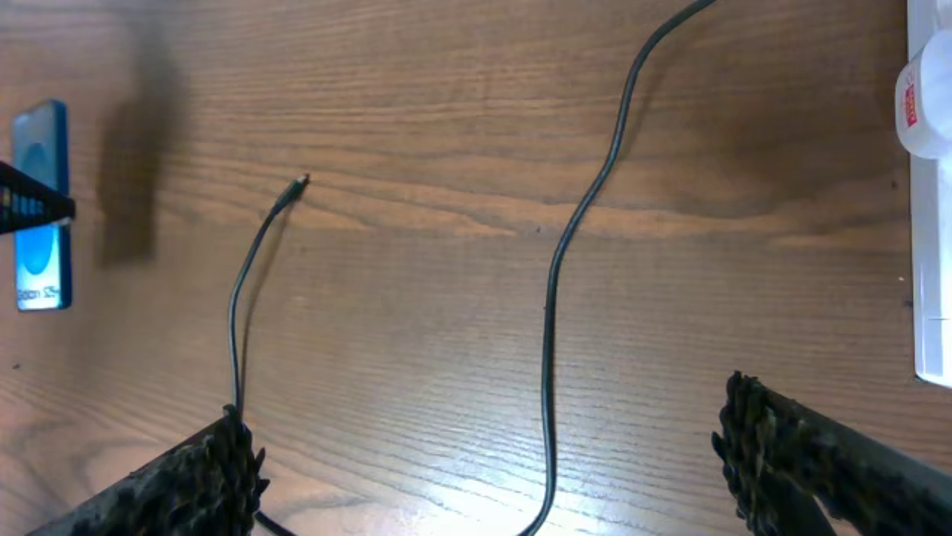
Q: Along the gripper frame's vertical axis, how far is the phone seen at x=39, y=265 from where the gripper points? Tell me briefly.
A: Go 7.2 cm down.
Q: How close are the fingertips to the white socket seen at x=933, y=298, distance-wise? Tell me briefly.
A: Around 23.7 cm, I'd say.
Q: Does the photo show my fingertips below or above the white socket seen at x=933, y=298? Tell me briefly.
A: In the photo, the fingertips are below the white socket seen at x=933, y=298.
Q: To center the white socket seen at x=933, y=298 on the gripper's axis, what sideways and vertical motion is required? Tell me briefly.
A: Go 20.4 cm right and 3.0 cm down.
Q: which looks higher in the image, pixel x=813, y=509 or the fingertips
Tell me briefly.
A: In the image, the fingertips appear higher than pixel x=813, y=509.
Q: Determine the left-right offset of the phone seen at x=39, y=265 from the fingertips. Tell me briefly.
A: From here, 31.3 cm left.
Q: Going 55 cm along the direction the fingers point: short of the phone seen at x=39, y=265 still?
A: no
